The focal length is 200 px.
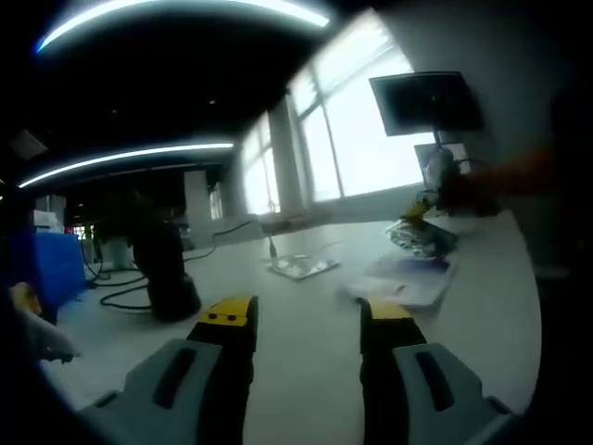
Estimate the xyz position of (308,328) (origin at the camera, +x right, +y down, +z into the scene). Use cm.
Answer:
(0.6, 13.5, 22.2)

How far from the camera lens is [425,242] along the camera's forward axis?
0.368 metres

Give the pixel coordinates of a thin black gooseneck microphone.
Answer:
(271, 247)

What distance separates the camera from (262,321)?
10.31 inches

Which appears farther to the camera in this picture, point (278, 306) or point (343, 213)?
point (343, 213)

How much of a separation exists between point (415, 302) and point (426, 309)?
0.069 ft

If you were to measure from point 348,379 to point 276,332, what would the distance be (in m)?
0.129

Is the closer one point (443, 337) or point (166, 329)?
point (443, 337)

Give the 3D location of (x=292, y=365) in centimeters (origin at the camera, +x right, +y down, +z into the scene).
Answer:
(-1.0, 13.4, 14.8)

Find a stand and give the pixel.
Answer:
(163,269)

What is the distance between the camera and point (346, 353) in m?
0.153

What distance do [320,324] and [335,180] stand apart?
2067mm

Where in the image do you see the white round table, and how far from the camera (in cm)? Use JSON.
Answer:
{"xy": [306, 343], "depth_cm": 18.6}

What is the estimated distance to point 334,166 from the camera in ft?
7.055

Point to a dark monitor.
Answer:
(426, 102)

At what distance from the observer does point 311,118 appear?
2277 mm

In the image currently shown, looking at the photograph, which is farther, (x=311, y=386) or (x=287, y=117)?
(x=287, y=117)

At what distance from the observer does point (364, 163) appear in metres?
1.821

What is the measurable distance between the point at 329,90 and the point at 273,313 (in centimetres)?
237.6

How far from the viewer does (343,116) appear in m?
1.894

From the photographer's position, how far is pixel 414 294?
228mm
